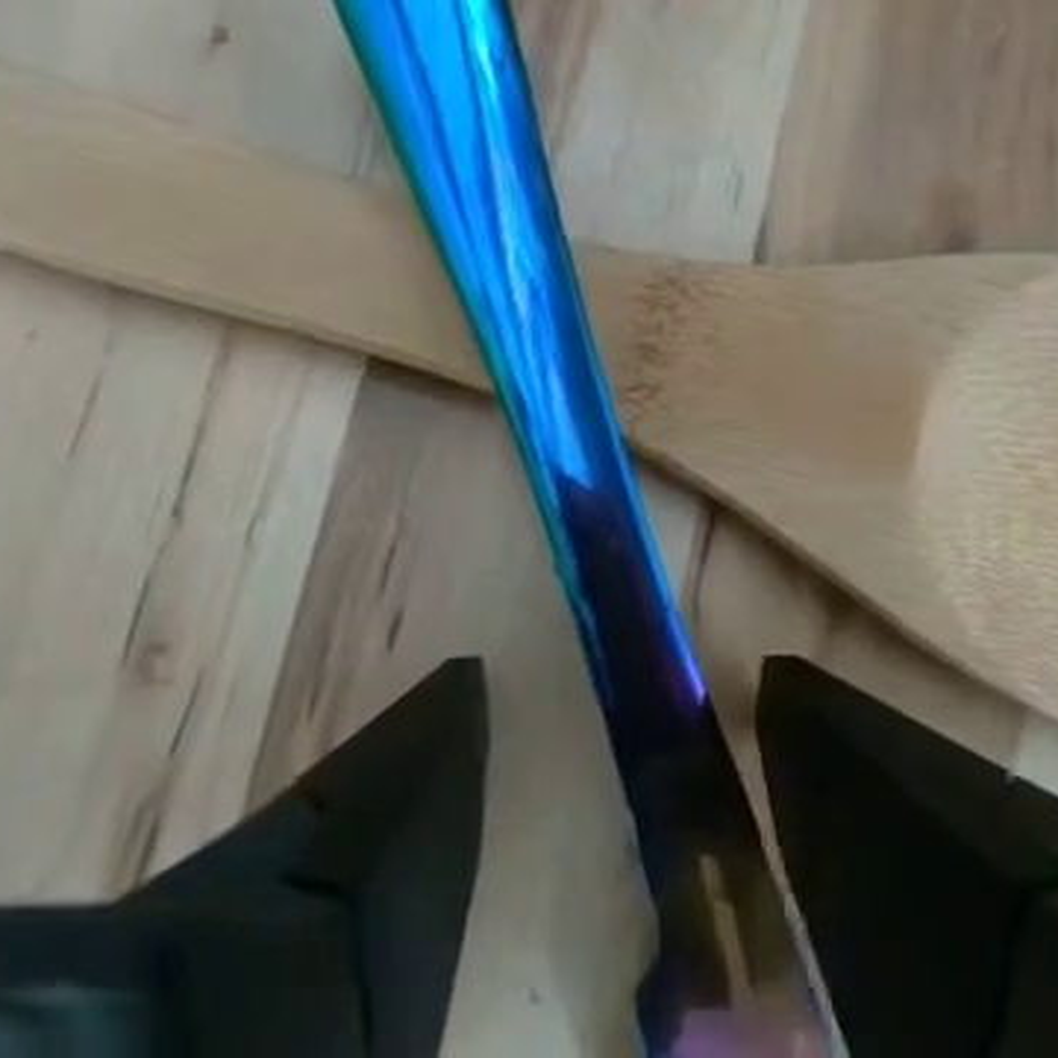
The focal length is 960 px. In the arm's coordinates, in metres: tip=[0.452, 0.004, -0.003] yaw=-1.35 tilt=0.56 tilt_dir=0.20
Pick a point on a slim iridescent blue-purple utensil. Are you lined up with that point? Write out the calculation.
Slim iridescent blue-purple utensil: at (733, 985)
Where the gripper would land: (636, 693)
Gap right in the image ≈ 0.009 m
Gap up in the image ≈ -0.031 m
Image right, in the arm's axes = (cos(yaw), sin(yaw)) = (cos(-1.35), sin(-1.35)) = (0.219, -0.976)
Image up, in the arm's axes = (-sin(yaw), cos(yaw)) = (0.976, 0.219)
Move = gap right * image right + gap up * image up = 0.009 * (0.219, -0.976) + (-0.031) * (0.976, 0.219) = (-0.028, -0.016) m
New position = tip + move = (0.452, 0.004) + (-0.028, -0.016) = (0.424, -0.012) m
Distance to move = sqrt((-0.028)^2 + (-0.016)^2) = 0.032 m
Lined up (within 0.02 m)? 0.032 >= 0.02, so no
